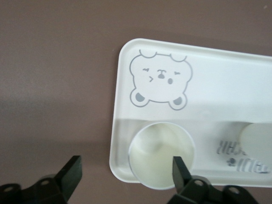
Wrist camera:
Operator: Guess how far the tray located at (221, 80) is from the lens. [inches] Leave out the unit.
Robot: 10.9
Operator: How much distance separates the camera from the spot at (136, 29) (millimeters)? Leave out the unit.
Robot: 261
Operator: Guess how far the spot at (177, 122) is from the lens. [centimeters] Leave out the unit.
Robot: 26.9
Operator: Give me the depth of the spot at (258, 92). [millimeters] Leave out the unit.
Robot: 284
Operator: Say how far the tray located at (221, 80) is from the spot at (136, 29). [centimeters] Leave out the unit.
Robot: 16.3
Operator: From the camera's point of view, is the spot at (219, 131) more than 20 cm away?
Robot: Yes
